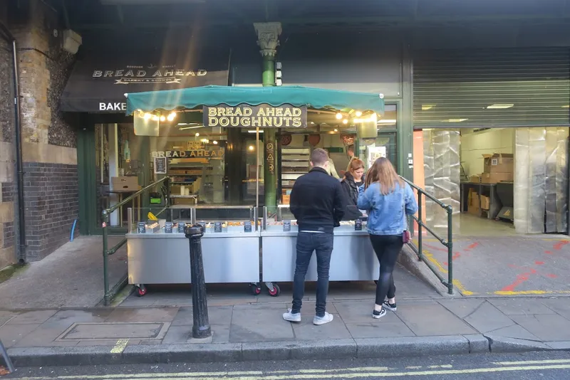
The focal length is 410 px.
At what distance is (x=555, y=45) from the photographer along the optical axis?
25.6ft

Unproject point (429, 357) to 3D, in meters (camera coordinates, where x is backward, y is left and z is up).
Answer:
(-3.83, -1.37, -1.58)

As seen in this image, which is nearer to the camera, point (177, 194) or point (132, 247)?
point (132, 247)

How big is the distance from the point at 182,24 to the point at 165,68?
0.94 m

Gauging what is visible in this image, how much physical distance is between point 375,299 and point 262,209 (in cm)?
181

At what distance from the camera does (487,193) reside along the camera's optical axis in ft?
36.0

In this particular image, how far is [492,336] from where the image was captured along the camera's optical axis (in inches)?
159

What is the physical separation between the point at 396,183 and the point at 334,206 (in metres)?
0.76

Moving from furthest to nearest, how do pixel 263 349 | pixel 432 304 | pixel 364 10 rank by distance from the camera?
pixel 364 10
pixel 432 304
pixel 263 349

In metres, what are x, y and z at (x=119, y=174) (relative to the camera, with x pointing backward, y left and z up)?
(-8.58, 3.49, 0.32)

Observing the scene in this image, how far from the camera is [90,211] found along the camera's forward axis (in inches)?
319

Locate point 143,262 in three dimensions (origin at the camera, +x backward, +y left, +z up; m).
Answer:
(-5.25, 1.82, -0.94)

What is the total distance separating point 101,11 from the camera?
300 inches

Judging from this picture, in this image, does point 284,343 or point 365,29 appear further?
point 365,29

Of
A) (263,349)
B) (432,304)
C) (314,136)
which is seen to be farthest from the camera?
(314,136)

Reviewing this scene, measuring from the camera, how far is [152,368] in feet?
12.0

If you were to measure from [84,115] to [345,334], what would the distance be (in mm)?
6742

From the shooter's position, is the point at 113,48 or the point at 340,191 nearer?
the point at 340,191

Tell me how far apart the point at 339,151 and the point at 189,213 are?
417 centimetres

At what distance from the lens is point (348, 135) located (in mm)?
8305

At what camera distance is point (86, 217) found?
8.07m

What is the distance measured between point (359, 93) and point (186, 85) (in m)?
3.35

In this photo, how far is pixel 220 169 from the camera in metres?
8.87
